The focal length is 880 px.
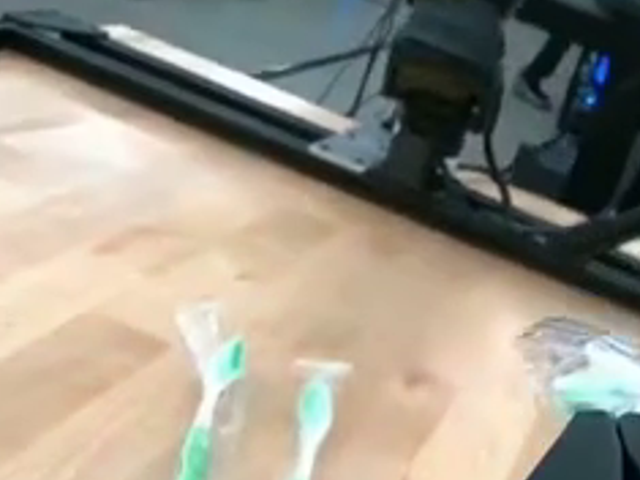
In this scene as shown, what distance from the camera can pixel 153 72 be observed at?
2.745ft

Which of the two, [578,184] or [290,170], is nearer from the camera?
[290,170]

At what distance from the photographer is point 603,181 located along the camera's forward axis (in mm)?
1268

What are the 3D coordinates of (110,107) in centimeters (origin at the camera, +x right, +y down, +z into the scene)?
(-15.9, -10.3, 76.4)

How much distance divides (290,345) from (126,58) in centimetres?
43.0

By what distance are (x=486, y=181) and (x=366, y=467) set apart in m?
0.40

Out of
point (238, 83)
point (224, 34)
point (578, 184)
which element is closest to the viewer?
point (238, 83)

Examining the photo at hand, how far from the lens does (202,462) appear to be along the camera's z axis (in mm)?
405

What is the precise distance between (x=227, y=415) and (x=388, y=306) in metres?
0.17

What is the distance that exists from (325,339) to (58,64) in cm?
41.7

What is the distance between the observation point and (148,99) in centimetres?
79.2

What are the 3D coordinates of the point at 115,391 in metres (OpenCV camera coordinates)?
(-0.091, 0.071, 0.438)

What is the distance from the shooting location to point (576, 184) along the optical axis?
1292 millimetres

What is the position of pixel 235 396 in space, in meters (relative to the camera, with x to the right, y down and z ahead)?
(-0.039, 0.078, 0.454)

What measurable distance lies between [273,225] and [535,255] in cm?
20.3

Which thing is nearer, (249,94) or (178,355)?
(178,355)

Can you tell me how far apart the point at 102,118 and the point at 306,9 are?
185.76 inches

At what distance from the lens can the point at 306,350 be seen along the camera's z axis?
50.5 cm

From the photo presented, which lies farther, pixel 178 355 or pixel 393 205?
pixel 393 205

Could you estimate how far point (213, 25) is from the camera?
4415 millimetres

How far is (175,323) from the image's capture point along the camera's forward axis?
0.50 meters

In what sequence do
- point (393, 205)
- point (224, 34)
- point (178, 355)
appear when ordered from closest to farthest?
point (178, 355), point (393, 205), point (224, 34)

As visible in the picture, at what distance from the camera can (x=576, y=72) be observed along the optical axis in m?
1.28
